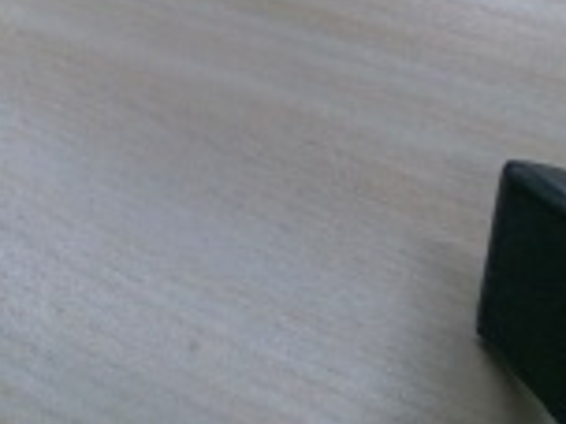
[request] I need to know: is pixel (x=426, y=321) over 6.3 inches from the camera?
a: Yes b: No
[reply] b
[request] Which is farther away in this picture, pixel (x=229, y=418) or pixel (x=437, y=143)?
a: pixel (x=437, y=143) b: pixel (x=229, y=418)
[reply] a
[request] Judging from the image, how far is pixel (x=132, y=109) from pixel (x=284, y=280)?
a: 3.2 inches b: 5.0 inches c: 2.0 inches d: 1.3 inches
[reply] d
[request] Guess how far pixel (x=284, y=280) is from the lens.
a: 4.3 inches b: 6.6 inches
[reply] a
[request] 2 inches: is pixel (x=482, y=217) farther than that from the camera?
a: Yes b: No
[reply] a
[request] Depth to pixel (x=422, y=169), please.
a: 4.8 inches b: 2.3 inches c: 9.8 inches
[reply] a
